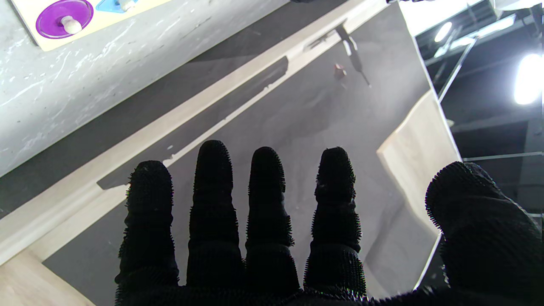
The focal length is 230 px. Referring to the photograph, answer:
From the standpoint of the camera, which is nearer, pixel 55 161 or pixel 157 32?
pixel 157 32

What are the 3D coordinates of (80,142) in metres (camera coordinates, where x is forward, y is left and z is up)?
(0.448, 0.366, 0.025)

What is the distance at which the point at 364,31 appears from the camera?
0.883 meters

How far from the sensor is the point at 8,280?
0.381 meters

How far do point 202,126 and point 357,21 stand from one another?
0.719 m

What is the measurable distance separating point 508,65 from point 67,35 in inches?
207.43

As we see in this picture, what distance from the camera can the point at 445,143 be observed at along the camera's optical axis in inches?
46.72

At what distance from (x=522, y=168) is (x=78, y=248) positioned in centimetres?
467.8

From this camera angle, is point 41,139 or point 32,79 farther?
point 41,139

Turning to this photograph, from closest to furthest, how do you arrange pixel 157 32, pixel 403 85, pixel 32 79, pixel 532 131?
pixel 32 79
pixel 157 32
pixel 403 85
pixel 532 131

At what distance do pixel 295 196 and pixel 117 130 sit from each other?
19.25 inches

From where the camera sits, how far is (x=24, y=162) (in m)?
0.404

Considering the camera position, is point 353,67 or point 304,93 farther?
point 353,67

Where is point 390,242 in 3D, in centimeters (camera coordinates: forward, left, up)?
(93.7, -49.5, -35.2)

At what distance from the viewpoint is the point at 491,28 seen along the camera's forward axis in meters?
3.752

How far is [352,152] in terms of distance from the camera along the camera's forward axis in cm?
83.7

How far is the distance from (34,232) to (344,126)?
0.839 metres

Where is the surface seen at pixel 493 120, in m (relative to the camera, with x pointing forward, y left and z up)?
(3.504, -3.441, 0.546)

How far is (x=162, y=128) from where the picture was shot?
1.732 ft

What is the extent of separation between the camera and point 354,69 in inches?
33.52

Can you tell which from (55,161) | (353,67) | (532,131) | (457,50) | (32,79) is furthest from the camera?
(457,50)

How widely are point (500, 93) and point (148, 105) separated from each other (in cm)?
494.0

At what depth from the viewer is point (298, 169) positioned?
28.28 inches
